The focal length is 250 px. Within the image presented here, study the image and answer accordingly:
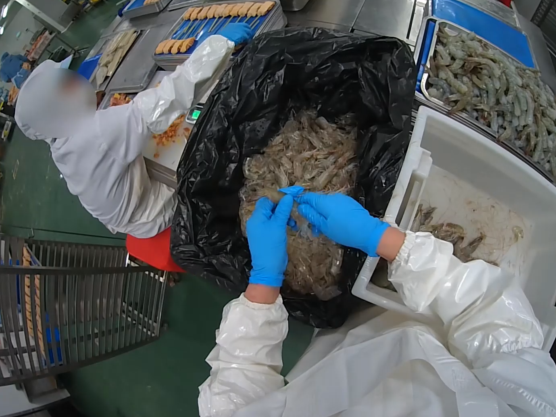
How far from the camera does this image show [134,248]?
3.391 ft

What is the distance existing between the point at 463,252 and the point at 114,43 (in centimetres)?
205.8

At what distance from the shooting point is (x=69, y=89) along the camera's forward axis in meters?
0.420

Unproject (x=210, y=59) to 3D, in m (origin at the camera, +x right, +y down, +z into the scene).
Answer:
(-0.184, -0.406, 0.569)

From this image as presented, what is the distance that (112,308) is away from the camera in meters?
0.984

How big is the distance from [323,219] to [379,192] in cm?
14.5

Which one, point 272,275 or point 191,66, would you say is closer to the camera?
point 272,275

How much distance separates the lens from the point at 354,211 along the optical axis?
33.6 cm

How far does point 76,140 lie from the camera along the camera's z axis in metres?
0.470

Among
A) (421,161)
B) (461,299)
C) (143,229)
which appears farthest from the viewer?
(143,229)

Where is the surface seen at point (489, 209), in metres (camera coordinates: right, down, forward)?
(0.593, 0.002, 0.510)

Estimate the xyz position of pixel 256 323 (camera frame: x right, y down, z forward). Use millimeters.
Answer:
(-30, 159, 317)

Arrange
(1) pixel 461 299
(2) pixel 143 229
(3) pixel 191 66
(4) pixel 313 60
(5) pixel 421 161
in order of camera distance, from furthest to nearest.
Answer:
(2) pixel 143 229
(3) pixel 191 66
(4) pixel 313 60
(5) pixel 421 161
(1) pixel 461 299

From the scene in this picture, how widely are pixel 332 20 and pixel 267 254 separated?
0.960 m

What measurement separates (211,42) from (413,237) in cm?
68.4

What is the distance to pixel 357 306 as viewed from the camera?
444 mm

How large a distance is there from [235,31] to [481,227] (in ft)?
3.079

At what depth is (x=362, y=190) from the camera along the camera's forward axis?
1.418ft

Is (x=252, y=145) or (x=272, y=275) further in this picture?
(x=252, y=145)

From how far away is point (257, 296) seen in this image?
13.28 inches

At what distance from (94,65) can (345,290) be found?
198.2 cm

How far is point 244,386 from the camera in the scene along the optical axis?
10.90 inches

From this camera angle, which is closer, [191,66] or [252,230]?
[252,230]
